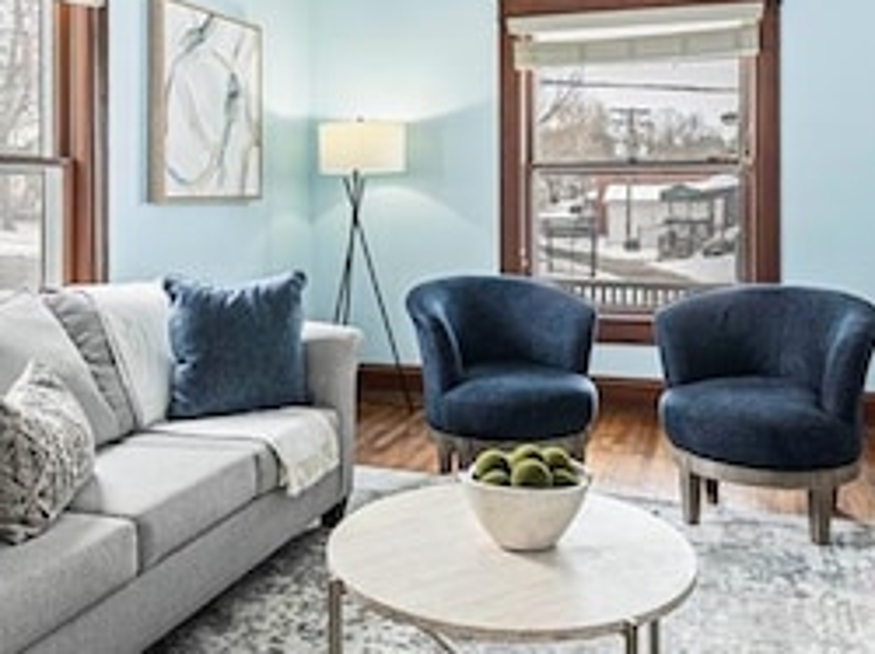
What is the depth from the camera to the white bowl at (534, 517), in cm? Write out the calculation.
Opposite edges: (464, 490), (589, 487)
Actual size parallel to the image plane: about 27.4 cm
Size in the image = sqrt((589 - 464)^2 + (490 - 487)^2) = 125 px
Focal length: about 1010 px
Depth = focal length * actual size / size in the image = 1010 * 27.4 / 125 = 221.4 cm
